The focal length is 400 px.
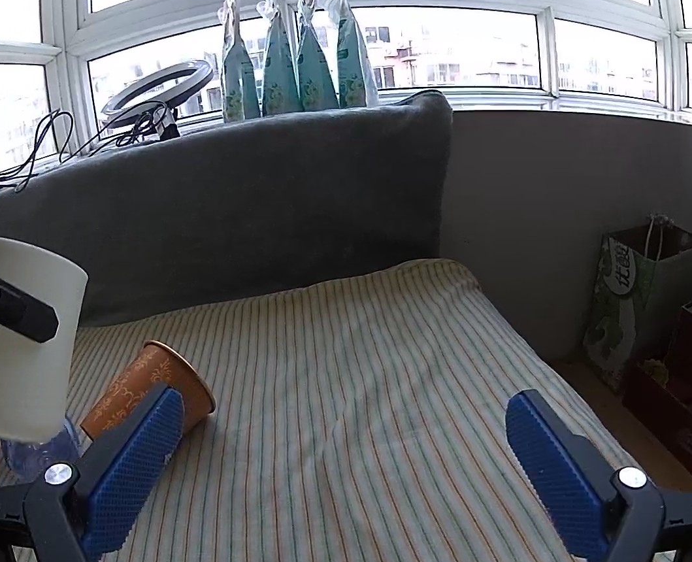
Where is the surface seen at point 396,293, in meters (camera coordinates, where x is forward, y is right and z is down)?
(0.411, 0.052, 0.012)

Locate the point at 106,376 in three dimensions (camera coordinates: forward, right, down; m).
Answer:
(0.344, -0.239, 0.096)

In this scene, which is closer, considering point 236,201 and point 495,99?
point 236,201

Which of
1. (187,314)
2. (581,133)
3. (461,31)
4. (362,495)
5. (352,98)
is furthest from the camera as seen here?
(461,31)

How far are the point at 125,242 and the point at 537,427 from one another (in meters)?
0.48

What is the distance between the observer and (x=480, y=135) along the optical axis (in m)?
0.46

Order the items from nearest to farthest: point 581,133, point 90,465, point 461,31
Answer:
point 90,465 < point 581,133 < point 461,31

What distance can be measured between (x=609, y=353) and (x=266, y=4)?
0.79 meters

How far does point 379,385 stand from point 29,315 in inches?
9.44

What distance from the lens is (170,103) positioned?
60.6cm

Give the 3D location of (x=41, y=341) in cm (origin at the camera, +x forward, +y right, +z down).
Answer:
(14.6, -14.1, 2.8)

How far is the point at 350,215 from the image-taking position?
0.47 m

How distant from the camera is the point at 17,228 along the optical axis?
1.328 ft

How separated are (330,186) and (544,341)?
1.467 ft

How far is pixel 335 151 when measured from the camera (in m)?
0.44

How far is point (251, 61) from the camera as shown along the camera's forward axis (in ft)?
1.81

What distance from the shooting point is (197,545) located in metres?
0.18

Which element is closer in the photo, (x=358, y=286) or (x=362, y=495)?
(x=362, y=495)

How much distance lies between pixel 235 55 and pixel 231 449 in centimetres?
54.5

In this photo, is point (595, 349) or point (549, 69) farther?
point (549, 69)

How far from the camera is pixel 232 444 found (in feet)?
0.85

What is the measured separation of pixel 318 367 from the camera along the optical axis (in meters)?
0.33

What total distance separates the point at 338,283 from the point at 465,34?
1.12m
